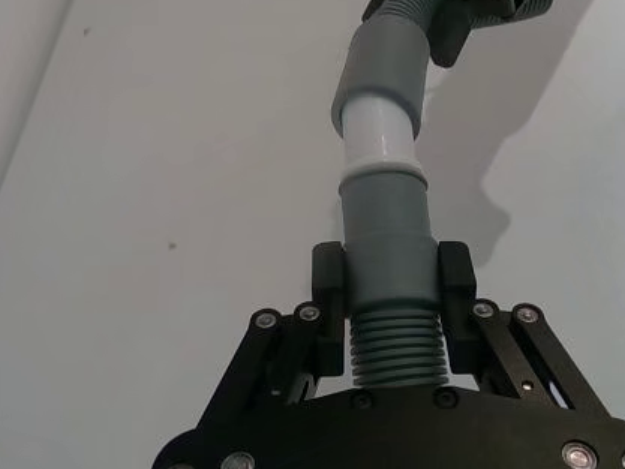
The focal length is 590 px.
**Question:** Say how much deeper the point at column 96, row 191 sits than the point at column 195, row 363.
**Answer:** 8.6 cm

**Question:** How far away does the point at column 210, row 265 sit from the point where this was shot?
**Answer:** 34.8 cm

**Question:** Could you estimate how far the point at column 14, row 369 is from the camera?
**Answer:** 36.4 cm

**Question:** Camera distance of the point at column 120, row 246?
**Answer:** 38.0 cm

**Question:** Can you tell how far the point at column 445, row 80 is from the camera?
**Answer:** 34.3 cm

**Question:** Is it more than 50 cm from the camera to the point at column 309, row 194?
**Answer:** No

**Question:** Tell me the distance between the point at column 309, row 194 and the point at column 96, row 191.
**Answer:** 15.7 cm

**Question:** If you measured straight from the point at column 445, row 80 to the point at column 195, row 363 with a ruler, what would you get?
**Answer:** 21.4 cm

